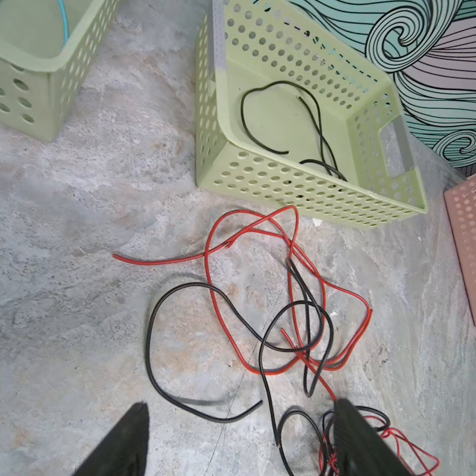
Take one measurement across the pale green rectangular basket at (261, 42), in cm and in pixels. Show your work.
True size ≈ 22.1 cm
Edges: (311, 215), (312, 21)
Size in pixels = √((312 - 311)² + (215 - 21)²) = 194 px
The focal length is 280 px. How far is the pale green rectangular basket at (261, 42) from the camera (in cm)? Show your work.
Distance = focal length × true size / size in pixels = 280 × 22.1 / 194 = 31.9 cm
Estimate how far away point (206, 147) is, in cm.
25.3
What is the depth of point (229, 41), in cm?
34.1
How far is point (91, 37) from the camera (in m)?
0.21
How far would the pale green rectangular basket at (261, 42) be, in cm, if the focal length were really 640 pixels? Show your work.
Distance = focal length × true size / size in pixels = 640 × 22.1 / 194 = 72.9 cm
